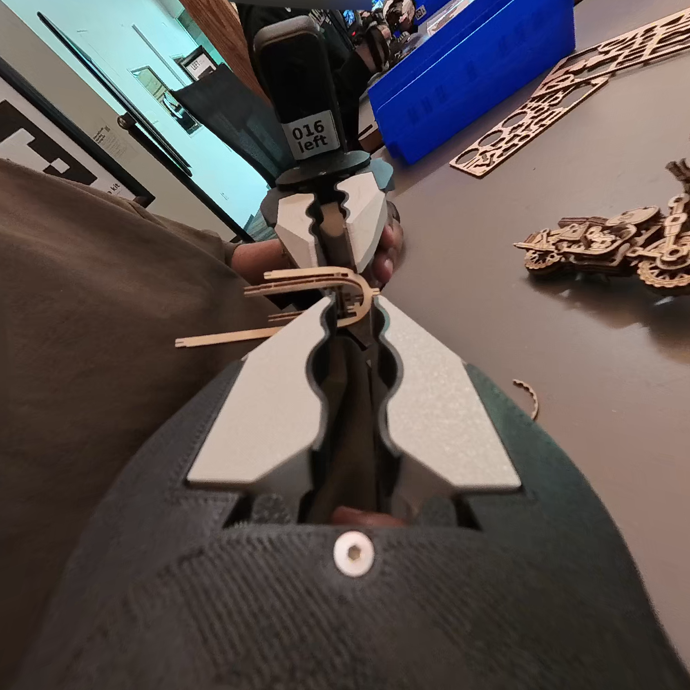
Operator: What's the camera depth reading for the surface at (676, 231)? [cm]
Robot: 16.9
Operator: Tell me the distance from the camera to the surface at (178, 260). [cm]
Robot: 29.4
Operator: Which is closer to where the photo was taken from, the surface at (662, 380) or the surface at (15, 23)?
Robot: surface at (662, 380)
